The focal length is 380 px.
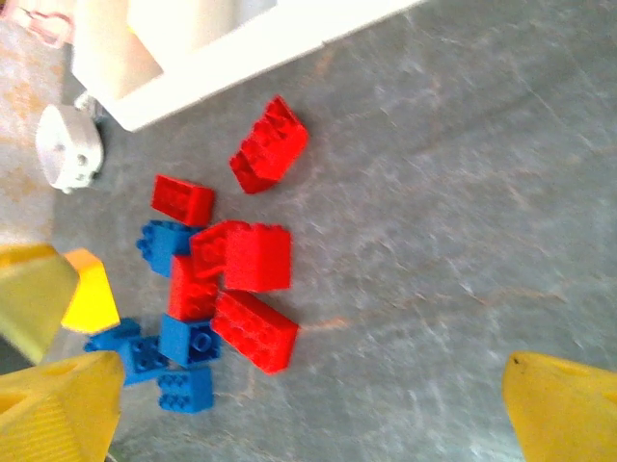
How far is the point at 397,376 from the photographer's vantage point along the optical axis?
0.20 meters

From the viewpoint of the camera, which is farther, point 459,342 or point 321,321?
point 321,321

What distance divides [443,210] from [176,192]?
222mm

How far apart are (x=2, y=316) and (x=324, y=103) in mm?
198

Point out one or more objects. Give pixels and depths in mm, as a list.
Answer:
- red legos (255,254): 233 mm

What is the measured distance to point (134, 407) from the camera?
1.265 ft

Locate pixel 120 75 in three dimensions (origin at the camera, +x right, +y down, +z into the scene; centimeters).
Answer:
(-17.9, -14.3, 35.0)

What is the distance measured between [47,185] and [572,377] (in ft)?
2.56

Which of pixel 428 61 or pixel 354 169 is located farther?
pixel 354 169

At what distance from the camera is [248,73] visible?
0.829ft

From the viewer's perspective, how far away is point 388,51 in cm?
21.7

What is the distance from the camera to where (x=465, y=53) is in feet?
0.62

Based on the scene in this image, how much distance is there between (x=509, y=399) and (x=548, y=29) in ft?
0.52

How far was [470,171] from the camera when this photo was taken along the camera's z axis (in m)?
0.18

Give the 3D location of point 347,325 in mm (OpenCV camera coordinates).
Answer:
(21, 58, 224)

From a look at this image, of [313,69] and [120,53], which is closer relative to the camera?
[313,69]

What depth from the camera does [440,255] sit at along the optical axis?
0.626 ft

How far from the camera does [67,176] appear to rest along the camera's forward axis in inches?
17.92
